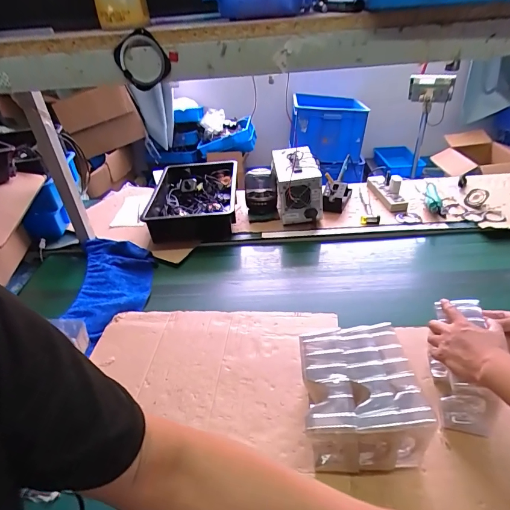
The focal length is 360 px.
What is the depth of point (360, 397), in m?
0.511
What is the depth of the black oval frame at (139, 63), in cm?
42.3
